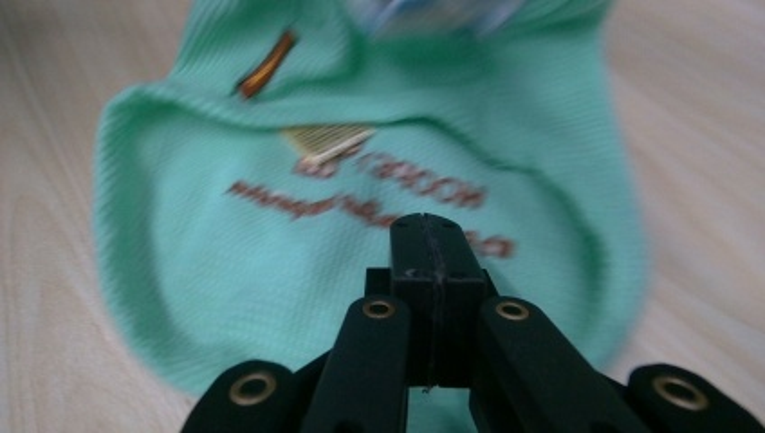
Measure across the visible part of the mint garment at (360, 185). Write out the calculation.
True span ≈ 18.0 cm
Opposite edges: (96, 204), (625, 167)
Apparent span = √((625 − 96)² + (204 − 167)²) = 530 px
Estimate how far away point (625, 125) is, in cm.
13.9
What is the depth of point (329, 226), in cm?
10.6
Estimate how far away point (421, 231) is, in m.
0.090
